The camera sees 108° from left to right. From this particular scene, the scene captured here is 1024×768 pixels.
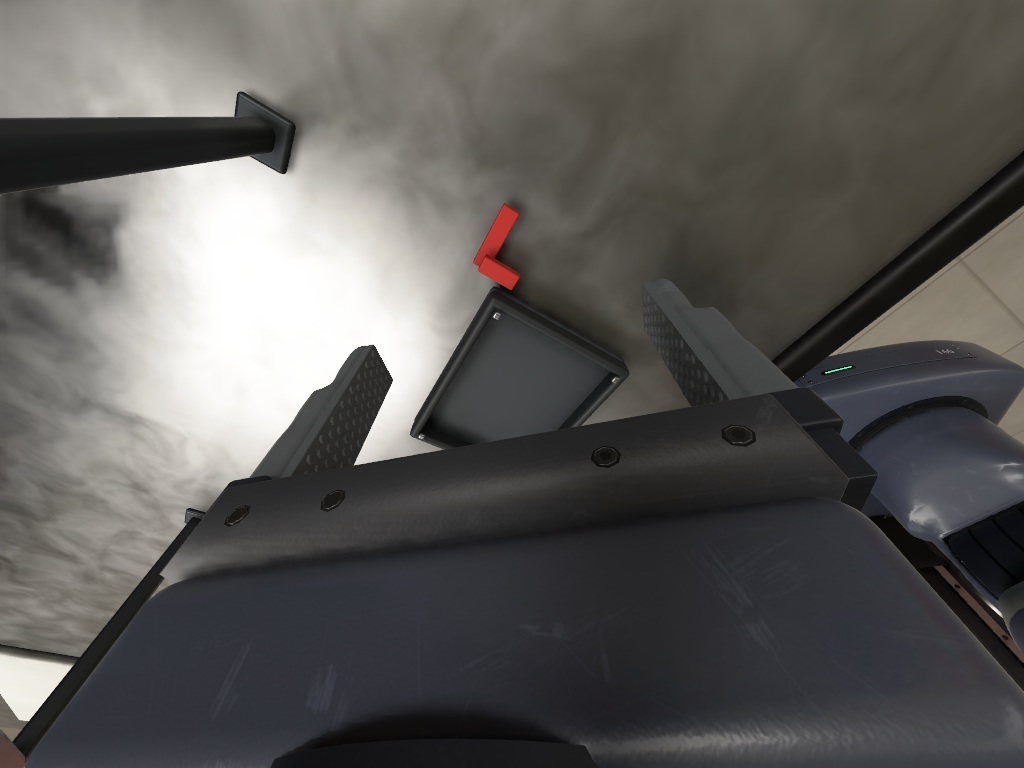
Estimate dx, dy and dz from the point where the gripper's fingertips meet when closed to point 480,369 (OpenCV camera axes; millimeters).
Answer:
(-25, 8, 163)

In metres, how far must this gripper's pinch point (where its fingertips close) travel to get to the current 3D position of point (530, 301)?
0.14

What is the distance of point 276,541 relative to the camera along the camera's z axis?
6.4 centimetres

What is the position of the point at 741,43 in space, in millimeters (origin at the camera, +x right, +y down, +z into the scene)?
(125, -185, 201)

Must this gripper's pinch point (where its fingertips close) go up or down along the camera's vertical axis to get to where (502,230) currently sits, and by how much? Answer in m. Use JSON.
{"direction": "up", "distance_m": 0.084}

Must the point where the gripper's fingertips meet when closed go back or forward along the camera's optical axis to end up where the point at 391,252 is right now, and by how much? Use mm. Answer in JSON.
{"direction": "forward", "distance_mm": 113}

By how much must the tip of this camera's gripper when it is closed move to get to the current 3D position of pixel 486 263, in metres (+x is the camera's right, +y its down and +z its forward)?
(-0.015, -0.063, 0.101)

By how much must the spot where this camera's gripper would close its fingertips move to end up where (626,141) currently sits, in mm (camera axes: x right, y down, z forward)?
(73, -129, 72)

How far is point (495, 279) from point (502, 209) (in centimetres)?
4.5

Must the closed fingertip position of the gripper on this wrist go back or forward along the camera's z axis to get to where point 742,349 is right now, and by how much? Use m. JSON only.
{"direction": "back", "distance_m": 0.061}

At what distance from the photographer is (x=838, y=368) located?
469 millimetres

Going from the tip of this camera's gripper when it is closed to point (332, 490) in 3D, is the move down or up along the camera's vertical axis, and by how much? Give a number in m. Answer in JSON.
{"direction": "down", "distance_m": 0.041}

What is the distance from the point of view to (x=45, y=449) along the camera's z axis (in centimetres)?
39.0

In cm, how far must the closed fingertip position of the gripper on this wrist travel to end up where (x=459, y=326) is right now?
15.5

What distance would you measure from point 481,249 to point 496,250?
0.01 meters

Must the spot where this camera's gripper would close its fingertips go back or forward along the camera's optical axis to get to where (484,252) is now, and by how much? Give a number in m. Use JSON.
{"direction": "forward", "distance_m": 0.104}

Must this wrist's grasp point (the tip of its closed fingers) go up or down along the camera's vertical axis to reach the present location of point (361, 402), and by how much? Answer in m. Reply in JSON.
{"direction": "down", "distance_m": 0.027}

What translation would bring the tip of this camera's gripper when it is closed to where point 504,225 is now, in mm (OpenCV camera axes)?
(-3, -87, 94)

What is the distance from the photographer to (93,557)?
51.7 cm

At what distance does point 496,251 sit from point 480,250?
0.037 ft
